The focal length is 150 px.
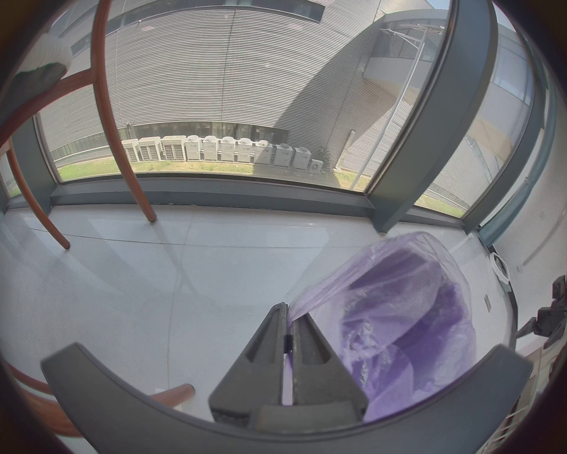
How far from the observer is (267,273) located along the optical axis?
34.9 centimetres

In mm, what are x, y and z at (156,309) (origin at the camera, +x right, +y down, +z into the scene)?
(-262, 168, 235)

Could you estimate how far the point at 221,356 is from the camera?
219 millimetres

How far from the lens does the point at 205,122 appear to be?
329 mm

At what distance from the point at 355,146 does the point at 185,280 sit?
603 millimetres

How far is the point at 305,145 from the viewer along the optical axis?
42.6cm

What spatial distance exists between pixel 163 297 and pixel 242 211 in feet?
1.001

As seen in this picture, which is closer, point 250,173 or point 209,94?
point 209,94

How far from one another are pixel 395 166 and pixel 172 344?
2.522 feet

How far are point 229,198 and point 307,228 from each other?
0.818 ft

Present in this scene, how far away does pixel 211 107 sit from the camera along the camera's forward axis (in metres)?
0.303

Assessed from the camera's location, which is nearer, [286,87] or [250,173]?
[286,87]

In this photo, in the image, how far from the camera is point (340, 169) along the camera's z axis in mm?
499

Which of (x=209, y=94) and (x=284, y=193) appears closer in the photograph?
(x=209, y=94)

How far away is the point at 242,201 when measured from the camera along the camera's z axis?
441 mm

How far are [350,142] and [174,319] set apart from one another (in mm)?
648

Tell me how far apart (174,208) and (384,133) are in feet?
2.285

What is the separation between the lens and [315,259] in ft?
1.321

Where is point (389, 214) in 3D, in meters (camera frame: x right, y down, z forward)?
(0.374, -0.047, 0.476)

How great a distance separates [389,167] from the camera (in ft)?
1.509

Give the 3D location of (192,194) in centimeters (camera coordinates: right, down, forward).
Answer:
(-26.0, -9.4, 39.4)
